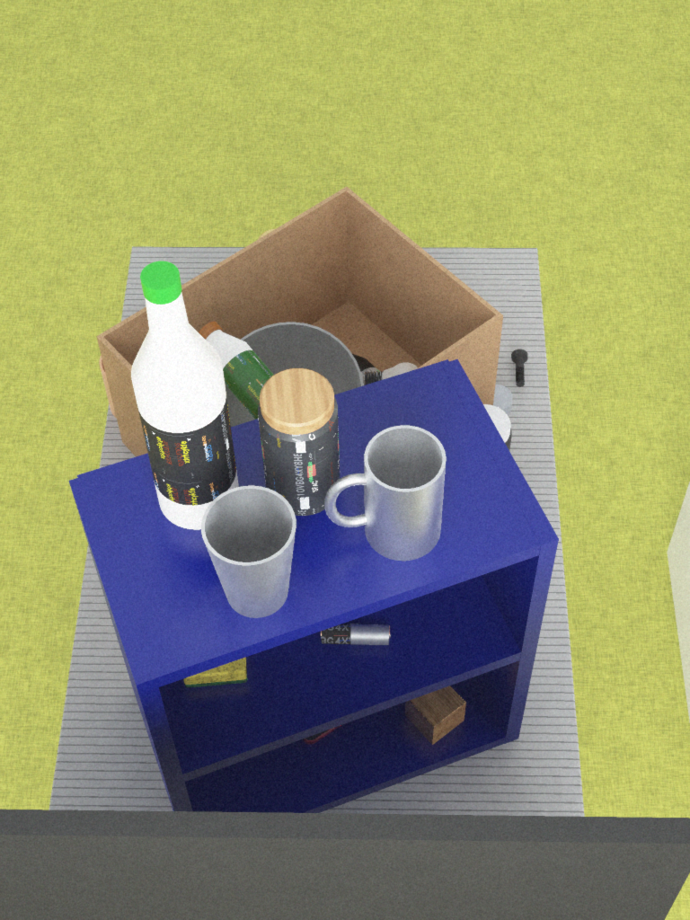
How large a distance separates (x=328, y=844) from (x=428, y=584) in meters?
0.282

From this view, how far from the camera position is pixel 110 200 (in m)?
3.413

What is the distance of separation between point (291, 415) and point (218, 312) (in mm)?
678

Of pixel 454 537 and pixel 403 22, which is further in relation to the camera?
pixel 403 22

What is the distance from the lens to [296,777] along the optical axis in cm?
160.0

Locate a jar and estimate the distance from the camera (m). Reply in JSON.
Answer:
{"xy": [299, 437], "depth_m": 1.206}

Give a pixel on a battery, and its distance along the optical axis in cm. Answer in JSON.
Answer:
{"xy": [357, 634], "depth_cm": 144.7}

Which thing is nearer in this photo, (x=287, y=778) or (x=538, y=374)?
(x=287, y=778)

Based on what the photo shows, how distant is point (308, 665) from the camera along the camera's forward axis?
145.0 cm

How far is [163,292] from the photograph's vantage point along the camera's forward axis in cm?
107.2

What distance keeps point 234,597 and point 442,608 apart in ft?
1.100

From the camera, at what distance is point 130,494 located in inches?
52.14

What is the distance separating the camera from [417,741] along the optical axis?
1.623 m

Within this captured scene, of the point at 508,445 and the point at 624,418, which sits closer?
the point at 508,445

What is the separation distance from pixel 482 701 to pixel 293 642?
300 millimetres

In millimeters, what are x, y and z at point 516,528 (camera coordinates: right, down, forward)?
(158, 63, 1295)

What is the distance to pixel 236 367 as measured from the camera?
1.705 metres

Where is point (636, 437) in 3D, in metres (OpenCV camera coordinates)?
(0.616, -0.047, 2.974)

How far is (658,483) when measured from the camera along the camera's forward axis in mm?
2905
